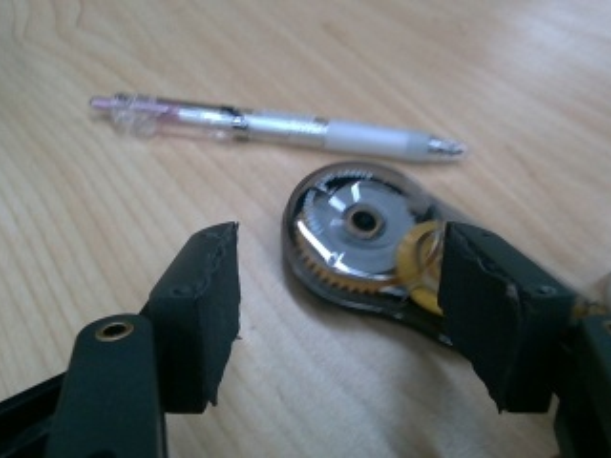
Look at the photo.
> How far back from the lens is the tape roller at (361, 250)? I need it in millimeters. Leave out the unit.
123
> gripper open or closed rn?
It's open, with a clear gap between the jaws.
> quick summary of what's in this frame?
A pen and a see-through correction tape dispenser with visible gears sit on a light wood-grain surface, with two dark gripper jaws in the foreground.
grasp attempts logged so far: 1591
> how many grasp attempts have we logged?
We've logged 1591 grasp attempts.
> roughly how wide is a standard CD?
About 12 cm across.
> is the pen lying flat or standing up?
It's lying flat.
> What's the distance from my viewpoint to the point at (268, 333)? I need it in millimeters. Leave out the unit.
118
